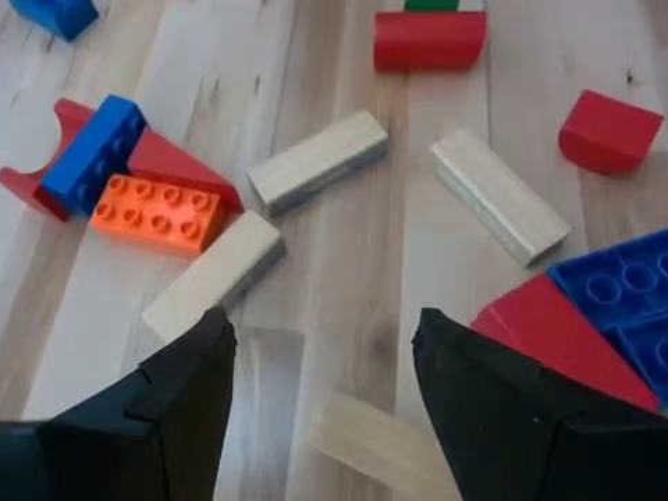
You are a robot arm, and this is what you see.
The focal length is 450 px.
**Give the 3D distance separating the small red block at [426, 41] and the orange block at [167, 216].
A) 28.2 centimetres B) 10.9 centimetres C) 17.5 centimetres**
C)

**The orange block at [167, 216] — how long is it?
A) 3.2 centimetres B) 13.6 centimetres C) 6.6 centimetres**
C)

**Hey, how wide's the orange block at [167, 216]?
A) 1.5 centimetres B) 3.2 centimetres**
B)

